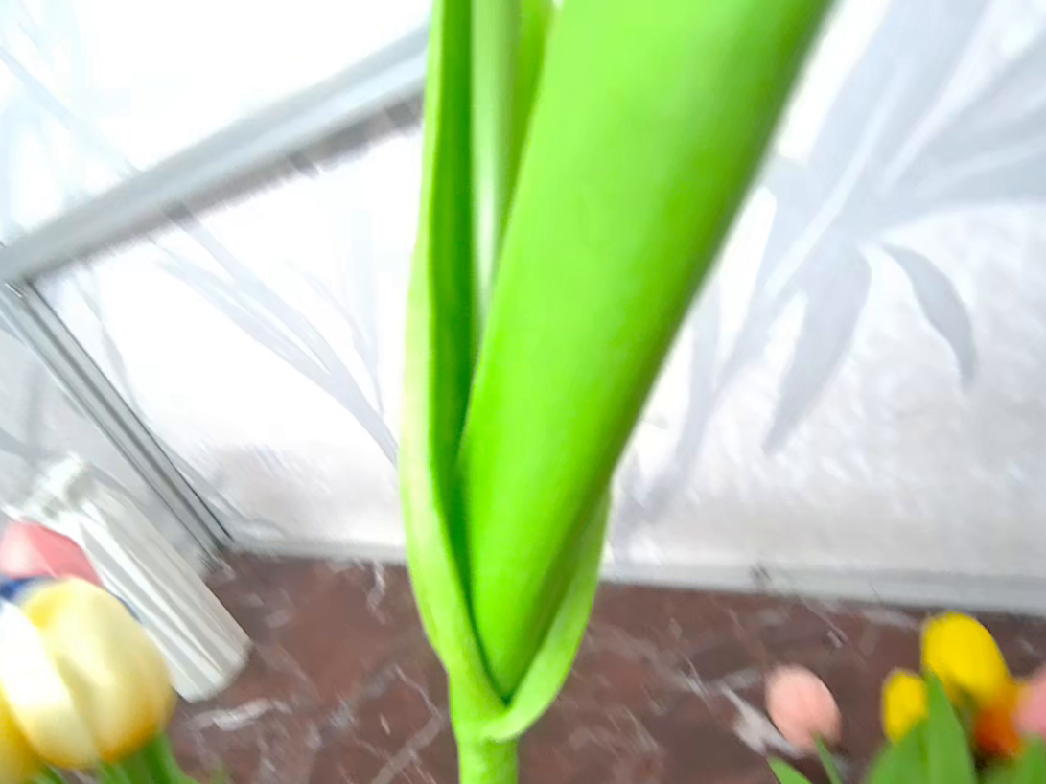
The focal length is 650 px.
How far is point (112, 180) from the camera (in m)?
0.52
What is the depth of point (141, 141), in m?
0.52
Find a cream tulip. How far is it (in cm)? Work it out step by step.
Location: (81, 663)
Edges: (32, 589), (127, 756)
Size in the image = √((127 − 32)² + (756 − 589)²) = 192 px
Physical size ≈ 4.6 cm
Depth = focal length × physical size / size in the image = 650 × 4.6 / 192 = 15.6 cm
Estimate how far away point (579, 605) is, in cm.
7.6
